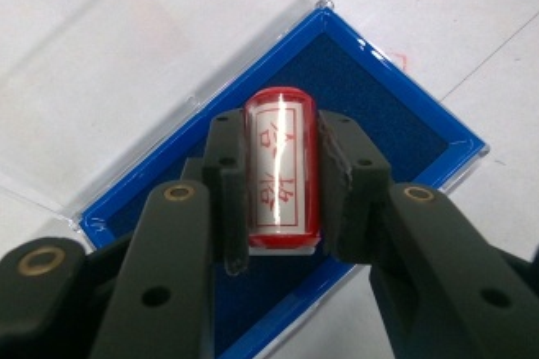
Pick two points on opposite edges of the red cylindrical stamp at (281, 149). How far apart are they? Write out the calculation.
Real size ≈ 4.8 cm
Opposite edges: (279, 87), (285, 247)
Apparent size = √((285 - 279)² + (247 - 87)²) = 160 px
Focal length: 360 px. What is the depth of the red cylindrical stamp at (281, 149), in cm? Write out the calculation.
Depth = focal length × real size / apparent size = 360 × 4.8 / 160 = 10.8 cm
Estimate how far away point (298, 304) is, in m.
0.12
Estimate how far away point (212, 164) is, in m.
0.09
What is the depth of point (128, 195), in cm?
14.0
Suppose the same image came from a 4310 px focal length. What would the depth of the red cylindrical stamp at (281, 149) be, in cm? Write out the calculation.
Depth = focal length × real size / apparent size = 4310 × 4.8 / 160 = 129.3 cm
